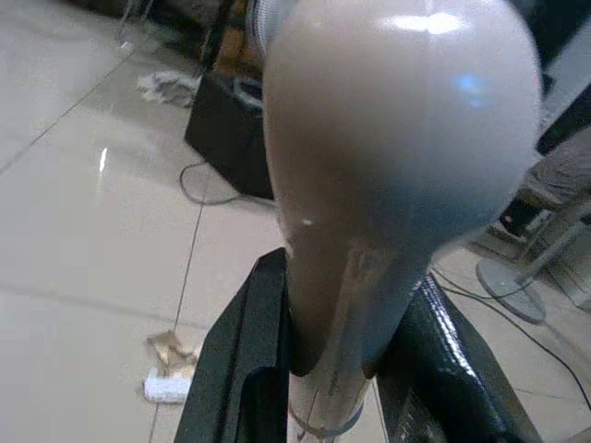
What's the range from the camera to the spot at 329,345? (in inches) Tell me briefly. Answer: Depth: 2.7 inches.
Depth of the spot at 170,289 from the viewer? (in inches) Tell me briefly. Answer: Somewhere near 35.9 inches.
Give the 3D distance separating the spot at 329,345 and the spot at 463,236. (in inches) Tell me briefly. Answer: Around 1.3 inches.
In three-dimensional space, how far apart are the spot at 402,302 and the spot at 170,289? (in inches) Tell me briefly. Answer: The distance is about 36.4 inches.
